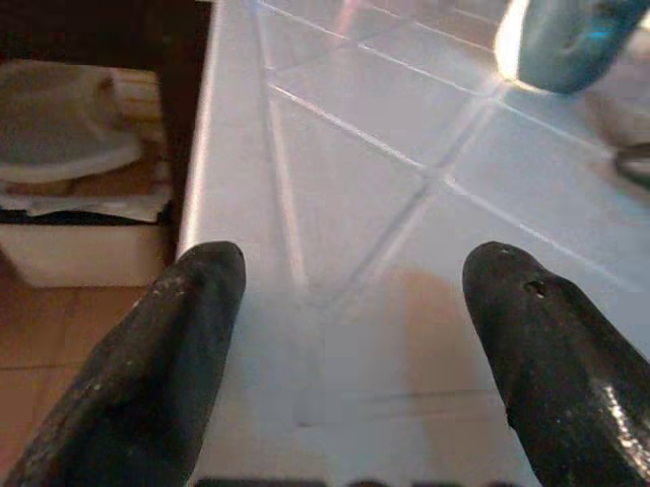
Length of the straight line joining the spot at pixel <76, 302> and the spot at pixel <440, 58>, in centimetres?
88.5 cm.
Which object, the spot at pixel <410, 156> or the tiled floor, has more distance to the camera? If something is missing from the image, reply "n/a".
The tiled floor.
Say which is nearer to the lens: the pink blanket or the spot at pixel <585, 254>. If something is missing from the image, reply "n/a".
n/a
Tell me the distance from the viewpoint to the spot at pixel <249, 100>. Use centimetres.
19.1 cm.
